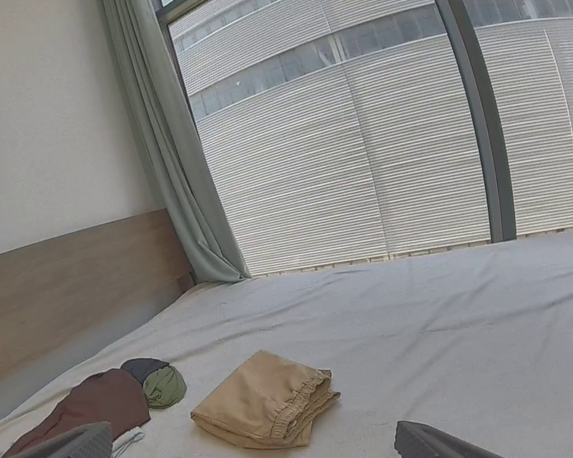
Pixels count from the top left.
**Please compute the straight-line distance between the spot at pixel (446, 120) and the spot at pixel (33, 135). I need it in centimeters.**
179.7

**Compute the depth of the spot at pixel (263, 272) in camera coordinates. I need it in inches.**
65.6

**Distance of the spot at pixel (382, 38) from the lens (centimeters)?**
132.9

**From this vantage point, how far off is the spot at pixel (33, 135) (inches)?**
40.3

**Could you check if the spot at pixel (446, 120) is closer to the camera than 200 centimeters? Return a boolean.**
True

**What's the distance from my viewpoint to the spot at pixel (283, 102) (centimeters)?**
150.6

